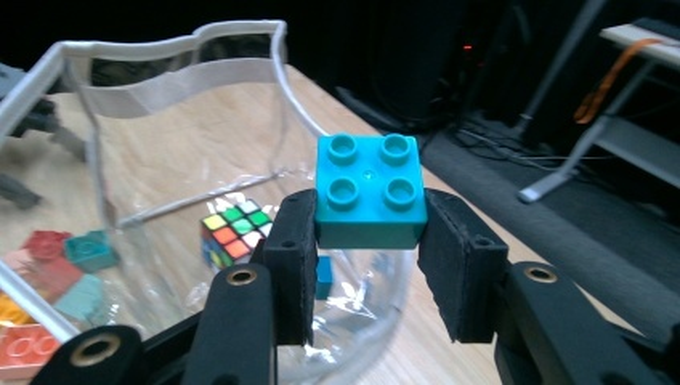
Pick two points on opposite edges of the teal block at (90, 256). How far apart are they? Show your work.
Actual size ≈ 3.5 cm
Edges: (84, 236), (95, 270)
Apparent size = sqrt((95 - 84)^2 + (270 - 236)^2) = 36 px
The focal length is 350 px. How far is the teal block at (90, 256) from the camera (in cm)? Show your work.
Distance = focal length * actual size / apparent size = 350 * 3.5 / 36 = 34.0 cm
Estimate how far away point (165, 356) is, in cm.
5.9
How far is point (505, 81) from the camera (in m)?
2.023
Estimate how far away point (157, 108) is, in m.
0.284
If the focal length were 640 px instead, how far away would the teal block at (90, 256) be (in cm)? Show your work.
Distance = focal length * actual size / apparent size = 640 * 3.5 / 36 = 62.2 cm
